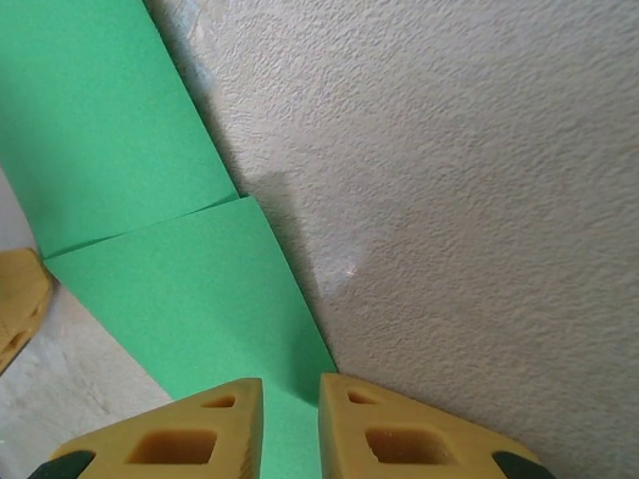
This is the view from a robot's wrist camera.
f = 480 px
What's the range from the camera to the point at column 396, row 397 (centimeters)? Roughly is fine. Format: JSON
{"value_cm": 8}
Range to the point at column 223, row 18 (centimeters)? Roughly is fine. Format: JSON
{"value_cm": 8}
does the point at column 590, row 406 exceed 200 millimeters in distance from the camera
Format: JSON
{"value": false}
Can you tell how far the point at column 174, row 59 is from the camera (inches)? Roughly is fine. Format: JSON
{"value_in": 4}
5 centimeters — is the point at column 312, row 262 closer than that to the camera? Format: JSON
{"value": false}
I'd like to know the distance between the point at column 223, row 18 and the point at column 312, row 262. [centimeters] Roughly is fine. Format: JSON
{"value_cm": 4}
